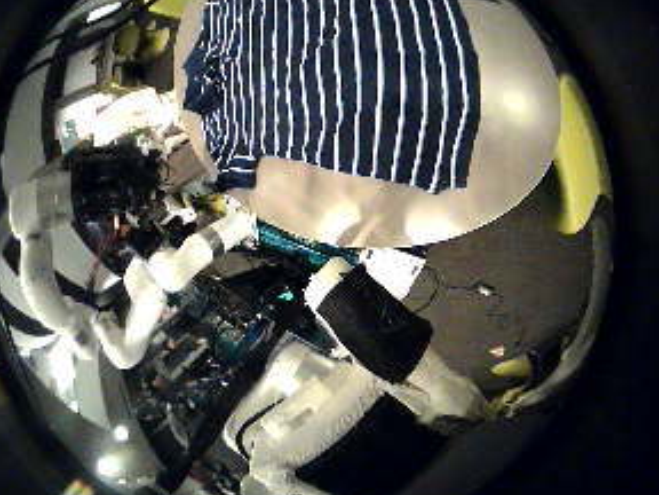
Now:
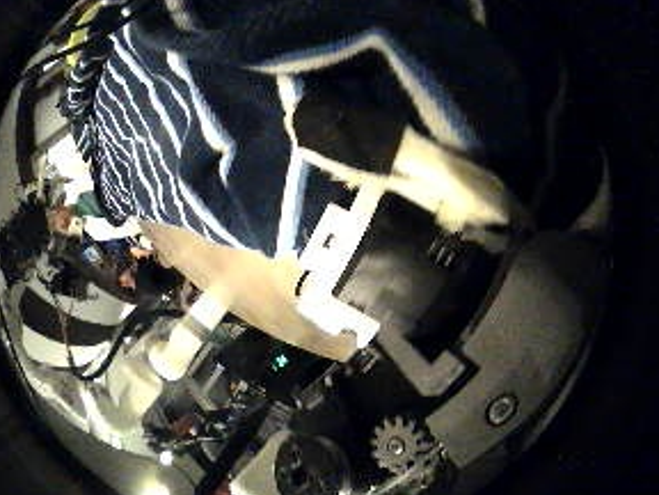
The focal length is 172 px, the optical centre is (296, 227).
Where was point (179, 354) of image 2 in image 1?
[187, 259]
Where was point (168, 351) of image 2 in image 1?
[175, 256]
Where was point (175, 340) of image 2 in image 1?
[187, 245]
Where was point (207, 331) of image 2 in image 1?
[222, 245]
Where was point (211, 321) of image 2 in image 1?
[229, 239]
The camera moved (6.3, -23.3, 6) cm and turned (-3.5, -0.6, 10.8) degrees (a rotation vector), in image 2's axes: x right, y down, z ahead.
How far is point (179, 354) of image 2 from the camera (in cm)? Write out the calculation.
In image 1: (187, 259)
Lens distortion: too large to triangulate
Estimated depth: about 33.9 cm
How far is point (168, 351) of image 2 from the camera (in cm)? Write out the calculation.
In image 1: (175, 256)
Lens distortion: too large to triangulate
Estimated depth: about 32.4 cm
